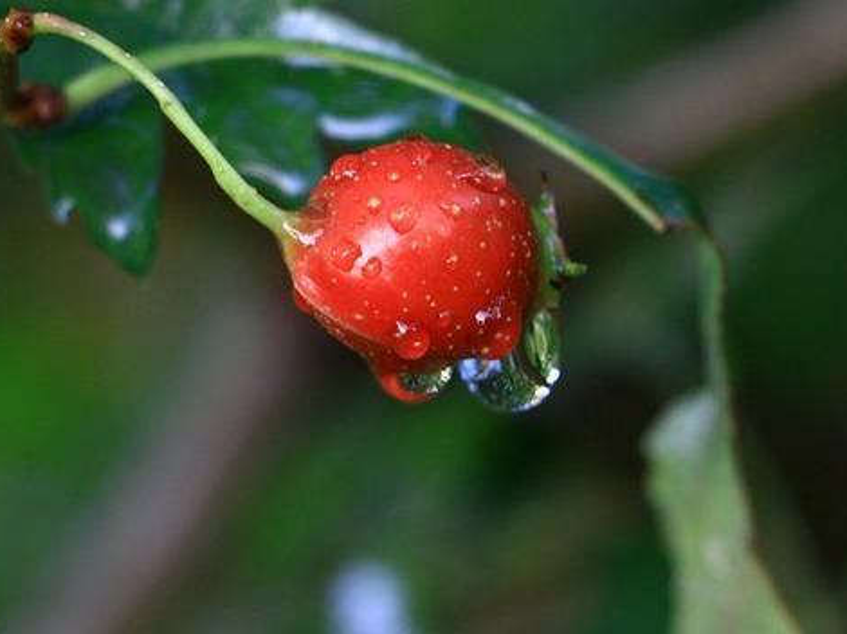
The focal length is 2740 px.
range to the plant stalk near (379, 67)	124 mm
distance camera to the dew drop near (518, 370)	120 mm
